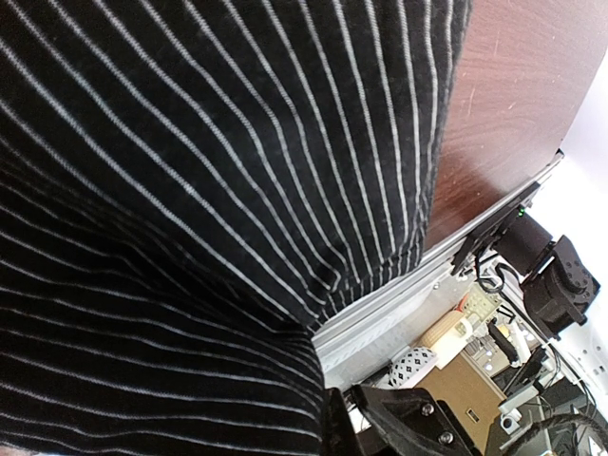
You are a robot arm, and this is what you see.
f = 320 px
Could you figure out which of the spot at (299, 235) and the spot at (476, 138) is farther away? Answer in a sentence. The spot at (476, 138) is further away.
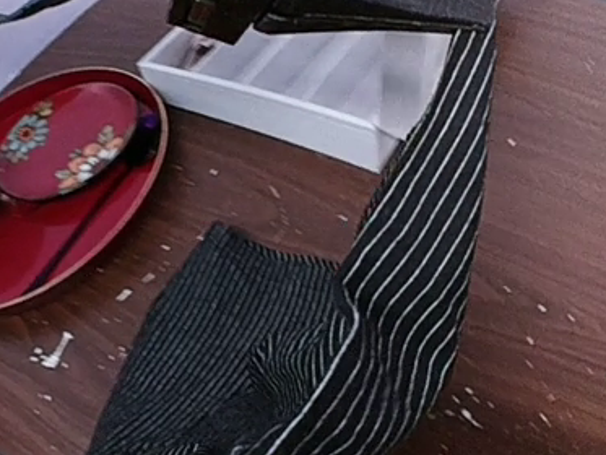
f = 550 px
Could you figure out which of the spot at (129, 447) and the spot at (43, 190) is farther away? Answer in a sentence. The spot at (43, 190) is further away.
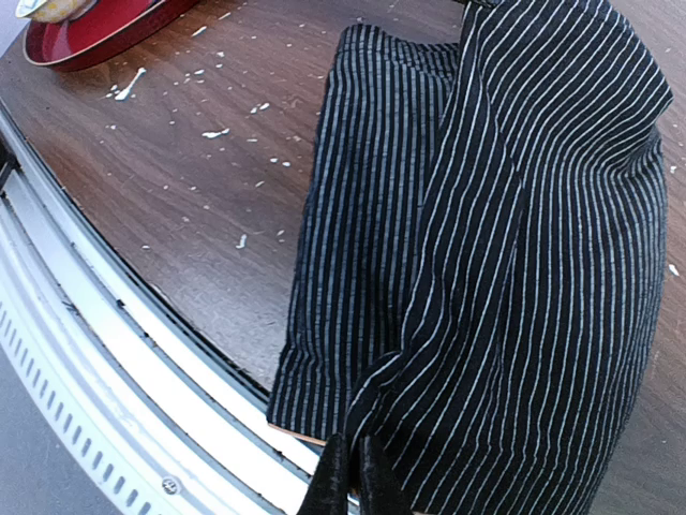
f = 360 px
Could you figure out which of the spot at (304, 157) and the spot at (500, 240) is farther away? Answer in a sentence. The spot at (304, 157) is further away.
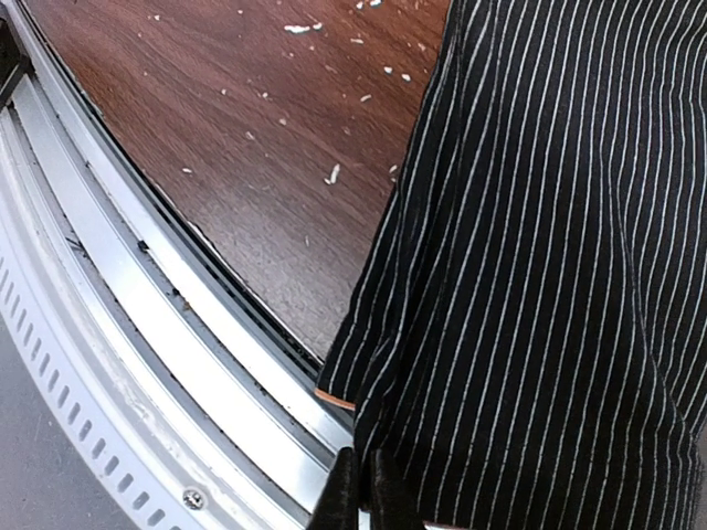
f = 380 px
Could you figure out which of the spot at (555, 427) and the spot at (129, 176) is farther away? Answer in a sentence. The spot at (129, 176) is further away.
